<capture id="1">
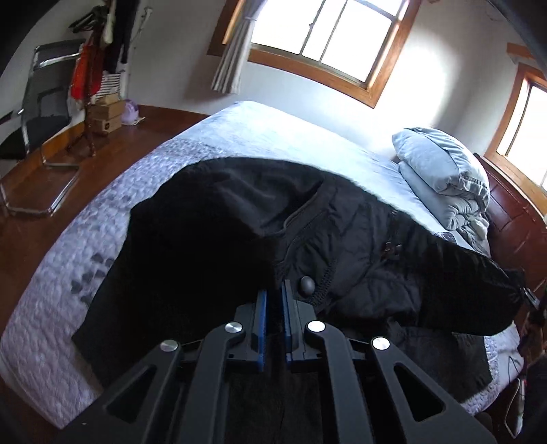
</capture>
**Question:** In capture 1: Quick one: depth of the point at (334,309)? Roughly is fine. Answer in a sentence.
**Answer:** The camera is separated from the point at (334,309) by 16 cm.

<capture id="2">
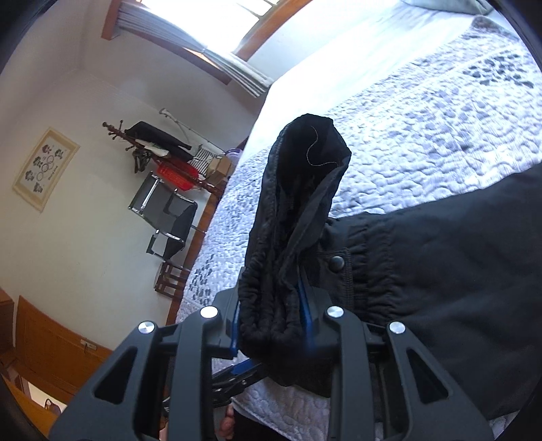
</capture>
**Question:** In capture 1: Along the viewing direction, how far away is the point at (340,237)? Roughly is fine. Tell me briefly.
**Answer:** The camera depth at the point at (340,237) is 19 cm.

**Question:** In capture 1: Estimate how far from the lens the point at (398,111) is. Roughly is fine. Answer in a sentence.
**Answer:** From where the picture was taken, the point at (398,111) is about 154 cm away.

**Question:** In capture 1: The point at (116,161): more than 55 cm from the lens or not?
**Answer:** yes

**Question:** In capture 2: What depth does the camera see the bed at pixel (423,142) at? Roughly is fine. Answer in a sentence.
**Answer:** In camera coordinates, the bed at pixel (423,142) has a depth of 25 cm.

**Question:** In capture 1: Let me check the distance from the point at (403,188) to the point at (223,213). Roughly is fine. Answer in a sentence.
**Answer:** The distance of the point at (403,188) from the point at (223,213) is about 127 cm.

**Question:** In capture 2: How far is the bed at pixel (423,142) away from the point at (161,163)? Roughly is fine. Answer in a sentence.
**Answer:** A straight line from the bed at pixel (423,142) to the point at (161,163) would be 223 cm long.

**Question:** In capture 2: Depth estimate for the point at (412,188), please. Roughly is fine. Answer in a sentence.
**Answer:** The point at (412,188) lies at roughly 25 cm from the camera.

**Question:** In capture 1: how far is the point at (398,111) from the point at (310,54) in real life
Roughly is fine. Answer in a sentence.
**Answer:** The real-world distance between the point at (310,54) and the point at (398,111) is approximately 101 cm.

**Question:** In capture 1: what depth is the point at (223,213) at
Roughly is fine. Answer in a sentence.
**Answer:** The distance between the camera and the point at (223,213) comes out to 12 cm.

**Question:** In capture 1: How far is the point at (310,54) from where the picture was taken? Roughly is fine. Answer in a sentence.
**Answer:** The distance from the camera to the point at (310,54) is 139 cm.

